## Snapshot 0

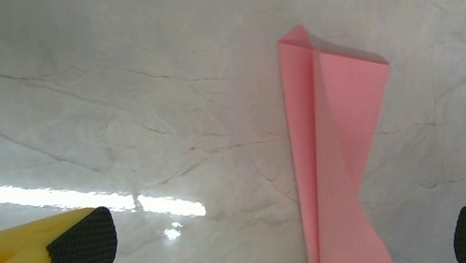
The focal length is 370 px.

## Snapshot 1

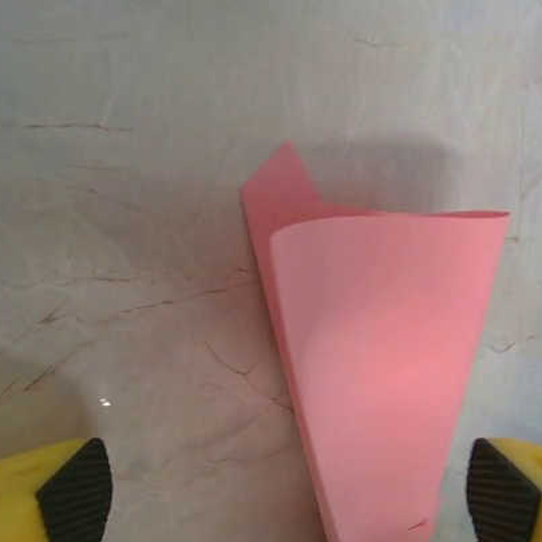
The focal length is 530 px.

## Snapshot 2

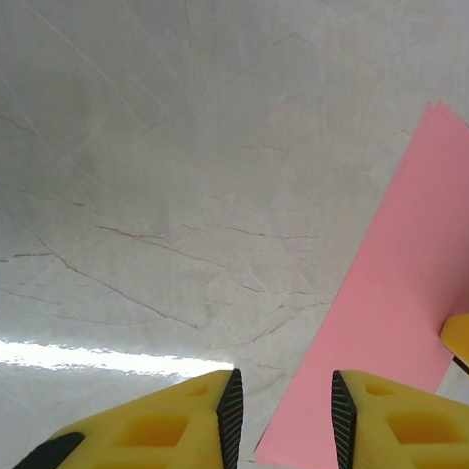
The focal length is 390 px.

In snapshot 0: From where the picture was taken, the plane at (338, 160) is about 20.3 cm away.
